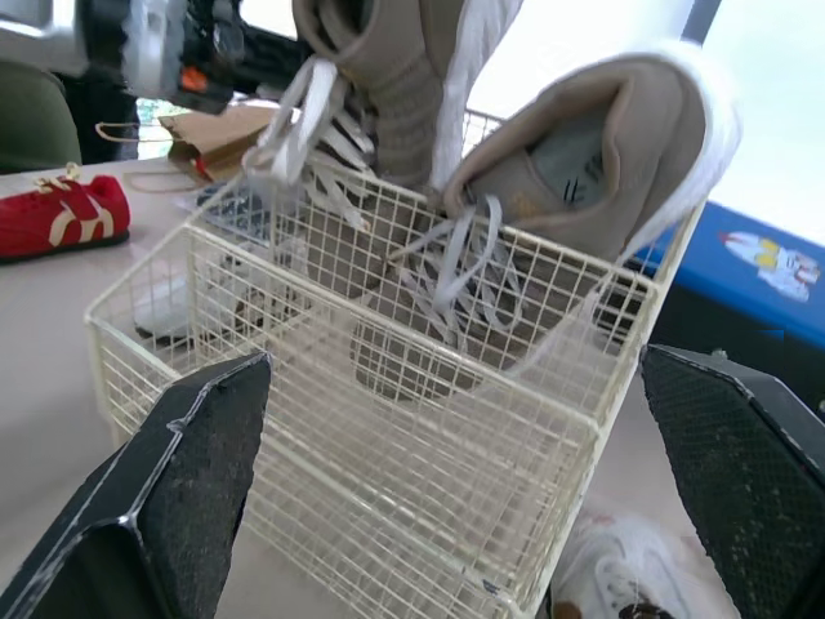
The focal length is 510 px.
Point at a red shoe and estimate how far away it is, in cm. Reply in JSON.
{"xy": [67, 216], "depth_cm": 47.6}
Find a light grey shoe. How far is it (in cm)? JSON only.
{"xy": [414, 57], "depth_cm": 23.8}
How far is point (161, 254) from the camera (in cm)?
27.0
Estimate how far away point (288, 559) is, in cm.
27.3
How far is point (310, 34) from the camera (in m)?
0.243
